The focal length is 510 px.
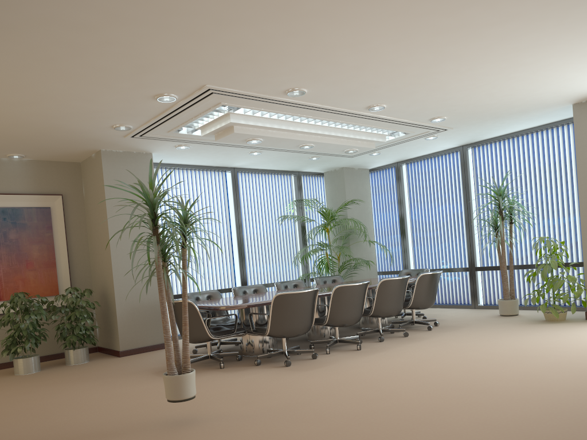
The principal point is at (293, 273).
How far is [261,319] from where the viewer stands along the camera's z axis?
6.56m

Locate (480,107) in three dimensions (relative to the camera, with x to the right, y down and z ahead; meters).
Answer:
(2.54, -2.25, 6.86)

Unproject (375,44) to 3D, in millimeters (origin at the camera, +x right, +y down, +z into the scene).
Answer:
(729, -2029, 4481)

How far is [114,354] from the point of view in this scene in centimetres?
755

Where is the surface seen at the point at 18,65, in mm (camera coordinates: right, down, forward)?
(-2321, -1759, 4269)

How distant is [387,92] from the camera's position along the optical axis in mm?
5849

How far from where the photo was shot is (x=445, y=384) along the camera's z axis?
4452 mm

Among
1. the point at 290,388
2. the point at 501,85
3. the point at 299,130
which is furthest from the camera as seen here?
the point at 299,130

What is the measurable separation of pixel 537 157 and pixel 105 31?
285 inches

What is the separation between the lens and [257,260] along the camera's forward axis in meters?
9.99

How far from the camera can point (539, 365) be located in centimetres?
481

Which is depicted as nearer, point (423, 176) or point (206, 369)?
point (206, 369)

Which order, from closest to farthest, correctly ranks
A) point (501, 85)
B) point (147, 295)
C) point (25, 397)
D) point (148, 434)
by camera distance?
1. point (148, 434)
2. point (25, 397)
3. point (501, 85)
4. point (147, 295)

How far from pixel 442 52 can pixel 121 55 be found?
9.57 feet

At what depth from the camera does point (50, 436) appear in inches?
155

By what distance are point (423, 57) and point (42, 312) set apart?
557 centimetres

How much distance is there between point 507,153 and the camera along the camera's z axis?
29.0ft

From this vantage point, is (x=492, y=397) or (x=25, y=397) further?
(x=25, y=397)

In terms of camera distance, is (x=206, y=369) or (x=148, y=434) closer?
(x=148, y=434)

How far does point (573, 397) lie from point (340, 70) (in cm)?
359

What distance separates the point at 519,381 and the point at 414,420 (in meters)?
1.31

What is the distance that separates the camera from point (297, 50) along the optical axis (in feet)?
14.6

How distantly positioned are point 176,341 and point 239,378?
1.53 metres
